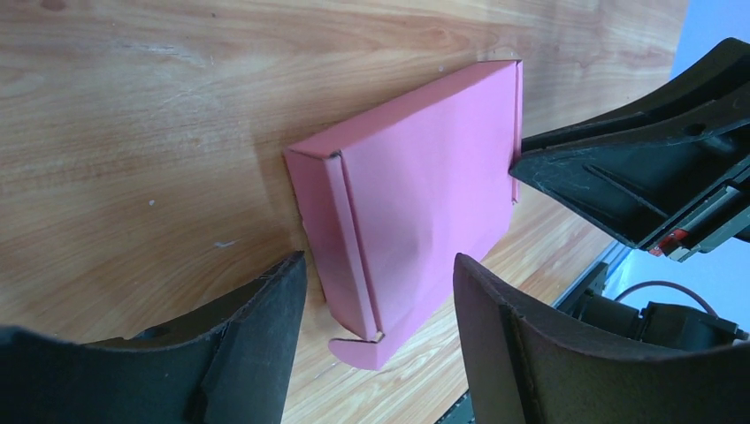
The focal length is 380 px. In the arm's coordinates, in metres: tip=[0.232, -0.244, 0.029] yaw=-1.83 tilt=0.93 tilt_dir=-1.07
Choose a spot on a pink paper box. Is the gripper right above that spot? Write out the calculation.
Pink paper box: at (407, 189)
Where the gripper would land: (378, 260)
Error right in the picture ≈ 0.008 m
Error up in the picture ≈ 0.028 m
Picture right, in the arm's axes = (cos(yaw), sin(yaw)) = (cos(-1.83), sin(-1.83)) = (-0.256, -0.967)
Picture up, in the arm's axes = (-sin(yaw), cos(yaw)) = (0.967, -0.256)
Move = error right × picture right + error up × picture up = 0.008 × (-0.256, -0.967) + 0.028 × (0.967, -0.256) = (0.025, -0.015) m
Goal = tip + move = (0.232, -0.244) + (0.025, -0.015) = (0.257, -0.259) m
Length of the move = √(0.025² + (-0.015)²) = 0.029 m
Lined up (within 0.02 m)? 0.029 ≥ 0.02, so no
